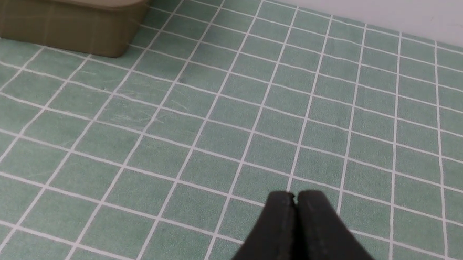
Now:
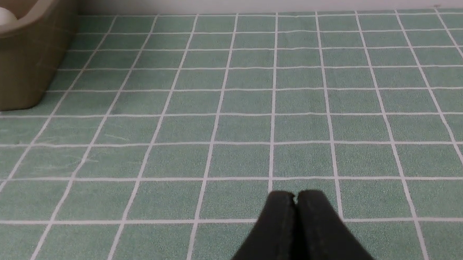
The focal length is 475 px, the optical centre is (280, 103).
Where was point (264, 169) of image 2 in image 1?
[288, 166]
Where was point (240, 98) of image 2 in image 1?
[282, 96]
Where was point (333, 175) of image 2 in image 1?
[339, 187]
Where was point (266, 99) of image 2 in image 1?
[303, 103]
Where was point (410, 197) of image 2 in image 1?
[392, 222]
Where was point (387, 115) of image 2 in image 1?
[396, 145]
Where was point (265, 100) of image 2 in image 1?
[302, 103]
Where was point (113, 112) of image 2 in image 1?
[180, 80]
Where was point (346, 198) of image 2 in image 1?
[344, 209]
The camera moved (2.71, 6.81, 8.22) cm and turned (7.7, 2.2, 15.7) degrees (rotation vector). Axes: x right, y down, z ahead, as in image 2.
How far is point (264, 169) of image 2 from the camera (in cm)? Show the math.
Same point in image 1: (288, 166)
Lens distortion: small
Without the rotation = (288, 166) rotated by (-7.7, -2.2, -15.7) degrees = (296, 230)
Parallax in y = 230 − 169 = 61 px
Pixels from centre = 230 − 103 = 127 px
Depth = (focal length × move down − pixels from centre × move ahead) ÷ parallax = (475 × 6.81 − 127 × 8.22) ÷ 61 = (3234.75 − 1043.94) ÷ 61 = 2190.81 ÷ 61 = 35.9 cm
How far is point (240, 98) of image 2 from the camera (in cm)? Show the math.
Same point in image 1: (282, 96)
Lens distortion: small
Without the rotation = (282, 96) rotated by (-7.7, -2.2, -15.7) degrees = (271, 162)
Parallax in y = 162 − 98 = 64 px
Pixels from centre = 162 − 103 = 59 px
Depth = (focal length × move down − pixels from centre × move ahead) ÷ parallax = (475 × 6.81 − 59 × 8.22) ÷ 64 = (3234.75 − 484.98) ÷ 64 = 2749.77 ÷ 64 = 43.0 cm
